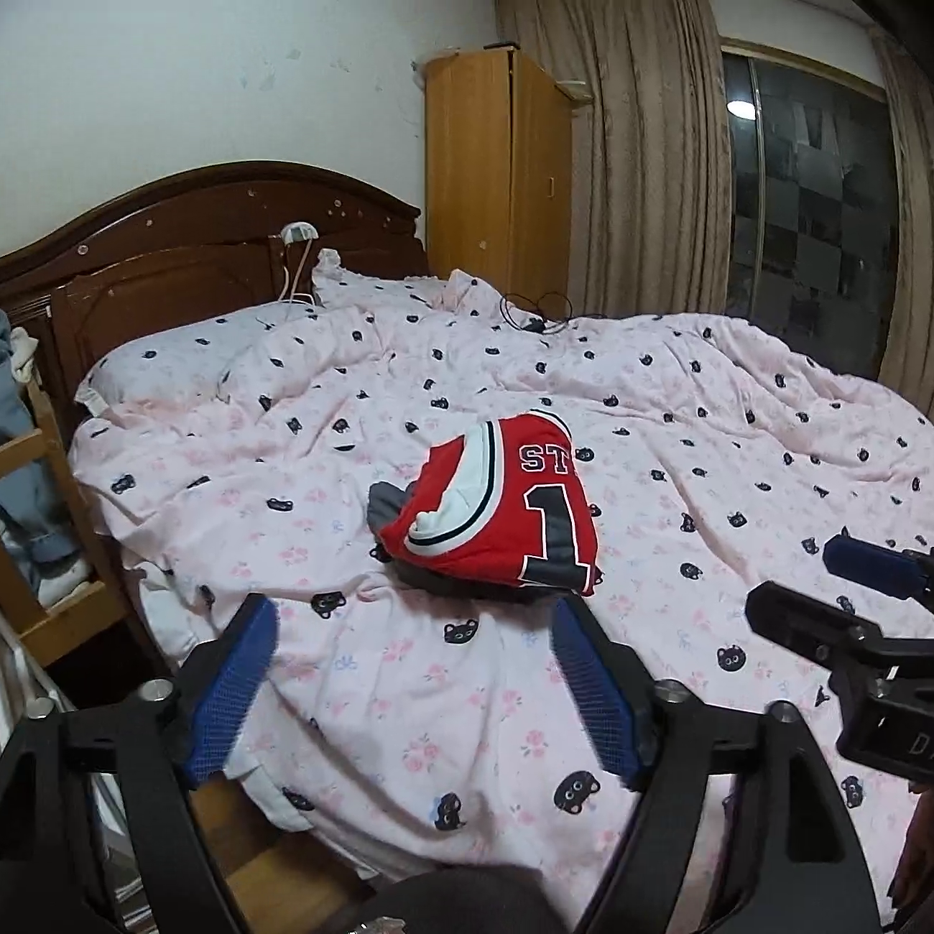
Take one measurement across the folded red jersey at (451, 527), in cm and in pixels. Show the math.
Physical size ≈ 18.1 cm
Edge pixels: (377, 544), (586, 498)
Size in pixels = sqrt((586 - 377)^2 + (544 - 498)^2) = 214 px
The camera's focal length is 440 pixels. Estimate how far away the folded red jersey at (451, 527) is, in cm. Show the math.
Depth = focal length * physical size / size in pixels = 440 * 18.1 / 214 = 37.2 cm
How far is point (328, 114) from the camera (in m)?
1.128
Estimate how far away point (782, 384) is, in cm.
67.5
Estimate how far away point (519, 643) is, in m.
0.315
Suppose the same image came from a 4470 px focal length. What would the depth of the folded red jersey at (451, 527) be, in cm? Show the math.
Depth = focal length * physical size / size in pixels = 4470 * 18.1 / 214 = 378.1 cm
